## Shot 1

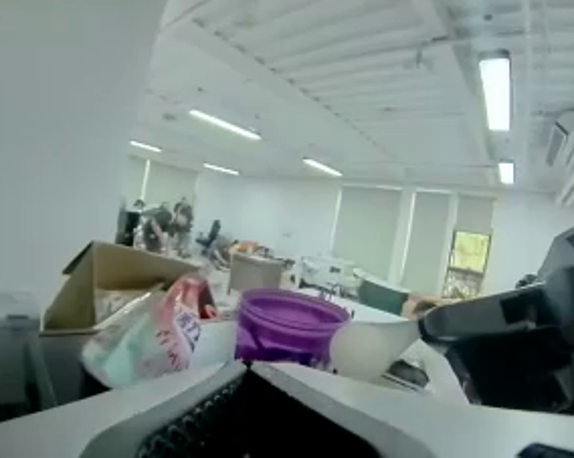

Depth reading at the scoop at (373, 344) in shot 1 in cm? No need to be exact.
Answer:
~23 centimetres.
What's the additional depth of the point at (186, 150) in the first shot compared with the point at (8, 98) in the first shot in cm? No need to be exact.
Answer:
~409 centimetres.
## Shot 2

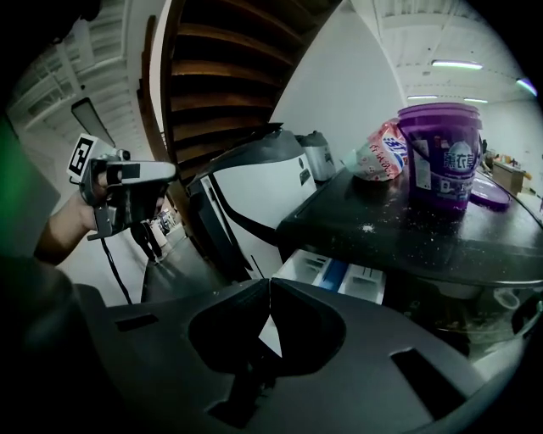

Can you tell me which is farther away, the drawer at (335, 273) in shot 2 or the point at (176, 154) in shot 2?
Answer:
The point at (176, 154) in shot 2.
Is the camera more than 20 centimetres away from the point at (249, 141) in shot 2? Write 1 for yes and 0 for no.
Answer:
1
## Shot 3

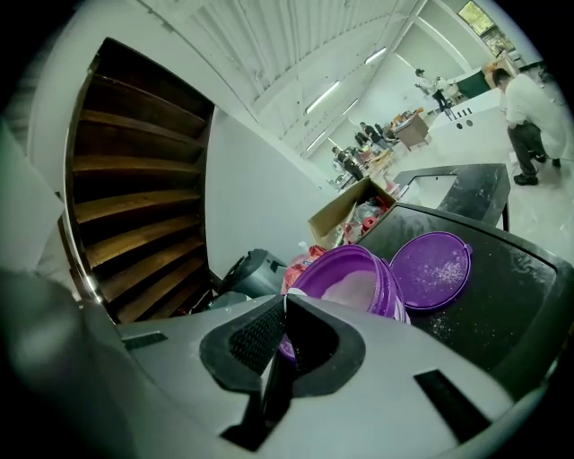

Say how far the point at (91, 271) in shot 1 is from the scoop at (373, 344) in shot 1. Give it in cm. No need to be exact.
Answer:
~89 centimetres.
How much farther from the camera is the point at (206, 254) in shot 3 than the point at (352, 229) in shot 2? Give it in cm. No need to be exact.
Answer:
143 centimetres.
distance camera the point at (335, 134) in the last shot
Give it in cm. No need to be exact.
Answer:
~436 centimetres.
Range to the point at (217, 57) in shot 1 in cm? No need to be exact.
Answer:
~235 centimetres.
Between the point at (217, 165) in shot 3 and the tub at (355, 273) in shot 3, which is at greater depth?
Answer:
The point at (217, 165) in shot 3.
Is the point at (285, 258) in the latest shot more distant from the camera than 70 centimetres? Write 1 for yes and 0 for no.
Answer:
1
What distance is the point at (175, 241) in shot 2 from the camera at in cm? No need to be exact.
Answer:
~303 centimetres.
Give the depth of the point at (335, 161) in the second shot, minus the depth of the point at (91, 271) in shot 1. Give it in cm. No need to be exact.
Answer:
51 centimetres.
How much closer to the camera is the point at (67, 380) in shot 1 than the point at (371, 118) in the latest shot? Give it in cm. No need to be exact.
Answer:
297 centimetres.
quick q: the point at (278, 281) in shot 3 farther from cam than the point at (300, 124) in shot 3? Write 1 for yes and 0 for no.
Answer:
0
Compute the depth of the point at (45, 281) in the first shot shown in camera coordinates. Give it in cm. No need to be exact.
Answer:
~118 centimetres.
